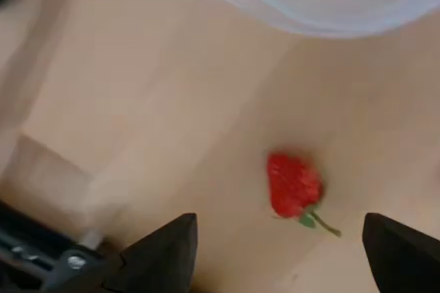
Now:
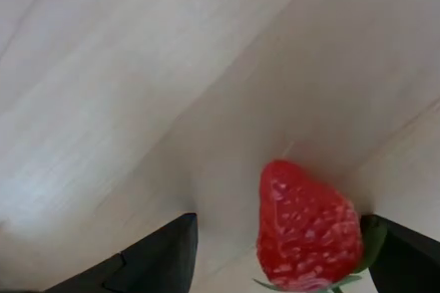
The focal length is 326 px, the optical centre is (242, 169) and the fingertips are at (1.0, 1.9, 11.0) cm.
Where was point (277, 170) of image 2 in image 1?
[273, 160]
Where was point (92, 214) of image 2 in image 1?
[176, 195]
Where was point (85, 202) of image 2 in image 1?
[172, 189]
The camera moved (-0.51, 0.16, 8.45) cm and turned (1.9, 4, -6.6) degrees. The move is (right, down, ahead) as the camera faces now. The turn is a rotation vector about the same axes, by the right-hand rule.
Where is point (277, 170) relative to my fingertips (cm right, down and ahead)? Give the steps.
Same point in image 1: (273, 160)
Lens distortion: small
Corrected for the turn = (273, 160) rotated by (-1.9, -4, 6.6) degrees = (250, 173)
Shift in x = 250 - 277 = -27 px
Pixels from centre = 250 - 242 = 8 px
Depth = (focal length × move right - pixels from centre × move ahead) / shift = (326 × (-0.51) - 8 × 8.45) / (-27) = (-166.26 - 67.6) / (-27) = -233.86 / (-27) = 8.7 cm
Right of the camera = (x - centre x) × depth / focal length = (277 - 242) × 8.7 / 326 = 0.9 cm
Down from the camera = (y - centre y) × depth / focal length = (170 - 169) × 8.7 / 326 = 0.0 cm
From the fingertips = (right, down, depth) - fingertips = (0.9, 0.0, 8.7) - (1.0, 1.9, 11.0) = (-0.1, -1.9, -2.3) cm
Between the fingers? no
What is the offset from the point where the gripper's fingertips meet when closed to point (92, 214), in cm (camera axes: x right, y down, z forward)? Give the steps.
Same point in image 1: (176, 195)
Lens distortion: small
Corrected for the turn = (176, 195) rotated by (-1.9, -4, 6.6) degrees = (148, 197)
Shift in x = 148 - 92 = 56 px
Pixels from centre = 148 - 242 = -94 px
Depth = (focal length × move right - pixels from centre × move ahead) / shift = (326 × (-0.51) - (-94) × 8.45) / 56 = (-166.26 - (-794.3)) / 56 = 628.04 / 56 = 11.2 cm
Right of the camera = (x - centre x) × depth / focal length = (92 - 242) × 11.2 / 326 = -5.2 cm
Down from the camera = (y - centre y) × depth / focal length = (214 - 169) × 11.2 / 326 = 1.5 cm
From the fingertips = (right, down, depth) - fingertips = (-5.2, 1.5, 11.2) - (1.0, 1.9, 11.0) = (-6.2, -0.4, 0.2) cm
Between the fingers? no
